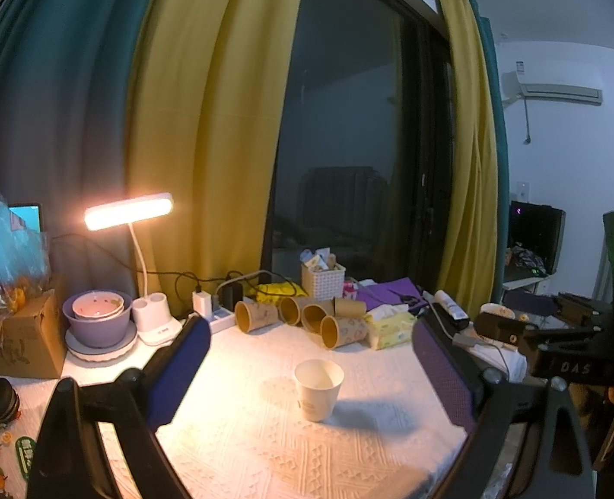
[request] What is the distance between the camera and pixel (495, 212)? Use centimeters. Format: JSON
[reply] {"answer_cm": 104.2}
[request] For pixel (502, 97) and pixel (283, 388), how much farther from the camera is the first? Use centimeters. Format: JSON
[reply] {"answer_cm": 102.4}
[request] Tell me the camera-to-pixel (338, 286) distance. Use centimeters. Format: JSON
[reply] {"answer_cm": 72.9}
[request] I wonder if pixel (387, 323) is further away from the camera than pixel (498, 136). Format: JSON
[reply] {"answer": false}
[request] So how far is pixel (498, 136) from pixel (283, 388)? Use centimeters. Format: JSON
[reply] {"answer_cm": 144.6}
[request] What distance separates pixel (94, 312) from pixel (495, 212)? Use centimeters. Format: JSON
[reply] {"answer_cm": 153.4}
